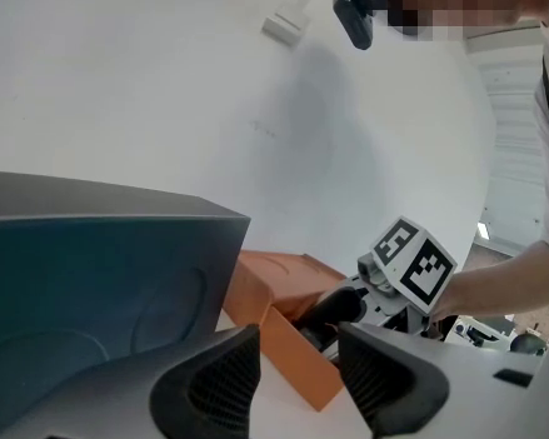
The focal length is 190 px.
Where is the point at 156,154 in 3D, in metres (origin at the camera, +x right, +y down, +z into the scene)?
(-0.224, -0.125, 0.328)

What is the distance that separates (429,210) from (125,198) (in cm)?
98.7

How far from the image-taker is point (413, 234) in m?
0.162

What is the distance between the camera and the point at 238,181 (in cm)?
39.6

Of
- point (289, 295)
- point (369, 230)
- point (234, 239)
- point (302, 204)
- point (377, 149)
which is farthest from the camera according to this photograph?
point (369, 230)

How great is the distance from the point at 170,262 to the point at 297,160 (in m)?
0.388

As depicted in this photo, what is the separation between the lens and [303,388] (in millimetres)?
148

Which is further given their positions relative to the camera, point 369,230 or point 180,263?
point 369,230

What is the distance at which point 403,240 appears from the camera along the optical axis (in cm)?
17.1

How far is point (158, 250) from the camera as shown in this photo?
0.084 m

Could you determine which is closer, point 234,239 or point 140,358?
point 140,358

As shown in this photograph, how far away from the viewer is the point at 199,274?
0.424 feet

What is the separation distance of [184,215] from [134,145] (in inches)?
13.02

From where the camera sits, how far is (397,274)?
0.149 metres

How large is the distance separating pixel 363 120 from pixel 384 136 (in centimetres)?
10.2

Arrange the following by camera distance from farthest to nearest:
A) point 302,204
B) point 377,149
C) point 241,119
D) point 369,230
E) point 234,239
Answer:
point 369,230
point 377,149
point 302,204
point 241,119
point 234,239

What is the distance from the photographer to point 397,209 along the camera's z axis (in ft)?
1.969

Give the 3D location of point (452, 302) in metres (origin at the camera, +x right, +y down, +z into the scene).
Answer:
(0.212, 0.097, 0.157)

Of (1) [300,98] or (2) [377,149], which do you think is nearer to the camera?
(1) [300,98]

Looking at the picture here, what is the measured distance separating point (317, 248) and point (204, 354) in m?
0.467

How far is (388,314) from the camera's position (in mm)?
155

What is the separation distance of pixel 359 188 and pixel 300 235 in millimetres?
228

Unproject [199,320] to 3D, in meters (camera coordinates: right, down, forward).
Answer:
(-0.069, 0.089, 0.151)
